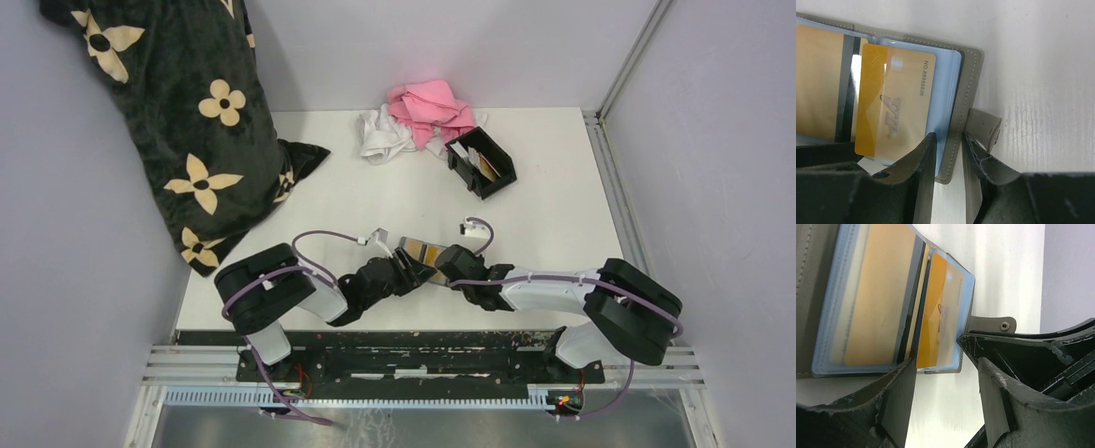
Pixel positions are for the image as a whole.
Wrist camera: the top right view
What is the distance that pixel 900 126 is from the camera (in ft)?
0.499

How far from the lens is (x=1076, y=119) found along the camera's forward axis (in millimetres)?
136

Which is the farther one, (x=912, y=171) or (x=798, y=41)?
(x=798, y=41)

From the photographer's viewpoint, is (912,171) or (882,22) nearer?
(912,171)

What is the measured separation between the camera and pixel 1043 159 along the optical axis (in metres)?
0.144

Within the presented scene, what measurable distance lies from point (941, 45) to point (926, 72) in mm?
24

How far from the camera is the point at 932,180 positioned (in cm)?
11.5

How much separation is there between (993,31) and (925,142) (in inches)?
3.54

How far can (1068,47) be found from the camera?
13.3 cm

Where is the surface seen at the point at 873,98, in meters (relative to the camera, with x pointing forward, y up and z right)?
(0.154, 0.010, -0.054)

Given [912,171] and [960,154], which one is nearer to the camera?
[912,171]

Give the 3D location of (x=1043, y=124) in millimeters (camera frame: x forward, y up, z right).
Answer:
(141, -9, 69)

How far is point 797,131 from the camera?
17.0 cm

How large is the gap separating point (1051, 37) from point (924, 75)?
9.0cm

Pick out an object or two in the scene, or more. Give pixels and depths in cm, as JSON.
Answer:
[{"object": "orange card", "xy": [893, 107], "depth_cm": 15.2}]

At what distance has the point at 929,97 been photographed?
0.145m

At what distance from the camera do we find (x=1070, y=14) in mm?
131

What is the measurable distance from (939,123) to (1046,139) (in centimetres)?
7.6
